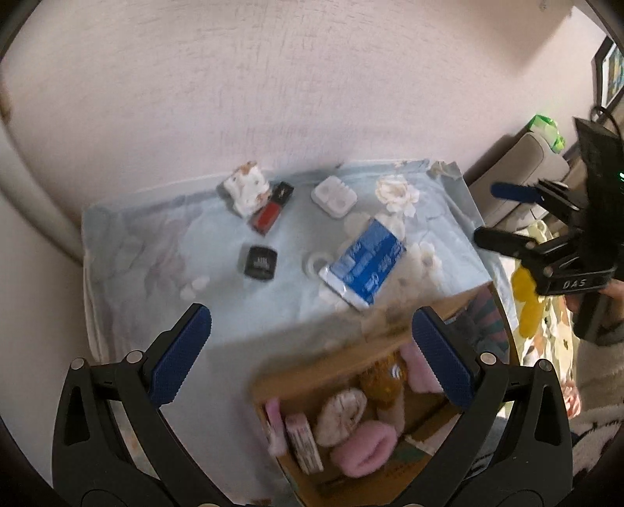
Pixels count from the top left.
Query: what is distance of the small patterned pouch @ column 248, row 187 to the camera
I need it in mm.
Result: 277 mm
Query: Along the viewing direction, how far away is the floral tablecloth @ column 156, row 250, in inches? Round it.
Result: 11 in
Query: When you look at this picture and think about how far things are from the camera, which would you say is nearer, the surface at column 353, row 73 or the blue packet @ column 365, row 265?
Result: the surface at column 353, row 73
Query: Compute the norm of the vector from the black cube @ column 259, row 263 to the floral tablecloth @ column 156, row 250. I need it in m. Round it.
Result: 0.15 m
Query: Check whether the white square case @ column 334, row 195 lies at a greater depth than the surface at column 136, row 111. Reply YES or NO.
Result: YES
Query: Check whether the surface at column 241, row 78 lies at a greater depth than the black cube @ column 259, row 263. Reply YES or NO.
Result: NO
